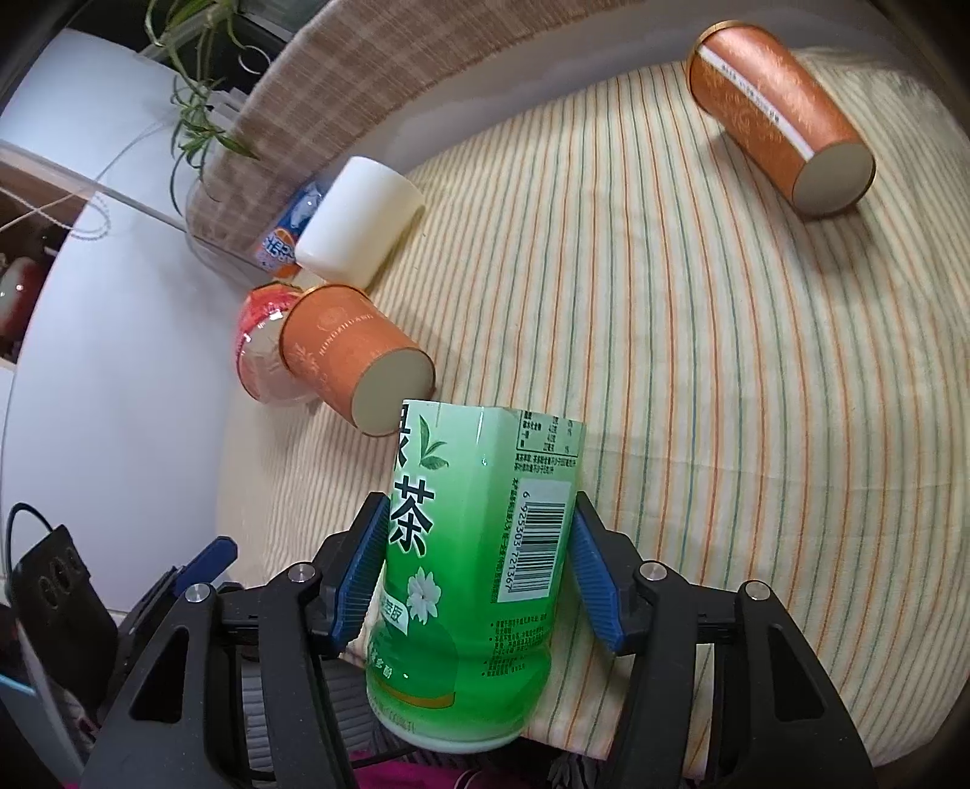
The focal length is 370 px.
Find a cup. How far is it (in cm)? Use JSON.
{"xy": [338, 343], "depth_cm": 17.3}
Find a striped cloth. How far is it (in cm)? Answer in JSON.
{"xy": [765, 376], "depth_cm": 10.5}
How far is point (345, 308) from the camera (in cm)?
19.0
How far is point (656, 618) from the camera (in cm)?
6.0
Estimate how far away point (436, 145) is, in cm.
30.4
